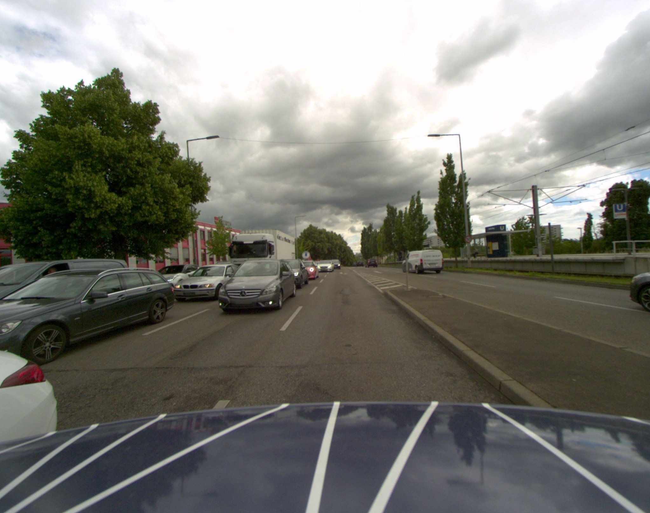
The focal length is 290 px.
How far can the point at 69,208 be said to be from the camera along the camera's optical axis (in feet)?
40.6

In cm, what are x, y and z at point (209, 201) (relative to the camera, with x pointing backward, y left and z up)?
(-1915, 737, 356)

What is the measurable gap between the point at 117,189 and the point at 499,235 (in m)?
32.9

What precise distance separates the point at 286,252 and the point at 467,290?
14.7 m

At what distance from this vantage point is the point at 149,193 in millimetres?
14783

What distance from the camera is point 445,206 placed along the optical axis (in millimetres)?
26101

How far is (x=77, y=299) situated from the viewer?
18.6ft

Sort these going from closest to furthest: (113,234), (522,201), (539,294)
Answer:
(539,294) → (113,234) → (522,201)

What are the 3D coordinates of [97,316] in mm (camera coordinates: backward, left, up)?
(-5804, 4372, -1152)

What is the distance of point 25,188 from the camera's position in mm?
15050

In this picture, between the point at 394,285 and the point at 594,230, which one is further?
the point at 594,230

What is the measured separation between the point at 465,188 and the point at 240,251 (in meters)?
18.0

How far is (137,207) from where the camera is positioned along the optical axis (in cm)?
1476

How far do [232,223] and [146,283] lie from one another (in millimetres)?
50850

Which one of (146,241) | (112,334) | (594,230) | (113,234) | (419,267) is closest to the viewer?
(112,334)

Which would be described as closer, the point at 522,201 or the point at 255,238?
the point at 255,238

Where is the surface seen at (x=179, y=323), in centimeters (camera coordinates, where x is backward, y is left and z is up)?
(-799, 388, -181)

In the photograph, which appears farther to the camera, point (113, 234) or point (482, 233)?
point (482, 233)

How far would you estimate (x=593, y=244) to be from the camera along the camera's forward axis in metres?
51.5

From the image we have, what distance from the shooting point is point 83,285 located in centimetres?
603

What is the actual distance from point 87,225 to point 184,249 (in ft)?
93.0

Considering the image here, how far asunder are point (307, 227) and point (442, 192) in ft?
172

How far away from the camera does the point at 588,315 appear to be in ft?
22.2
